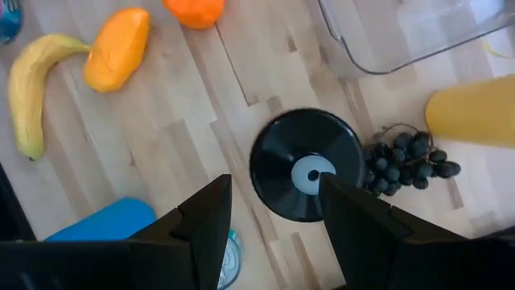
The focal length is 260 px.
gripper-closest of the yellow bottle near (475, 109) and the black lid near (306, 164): black lid
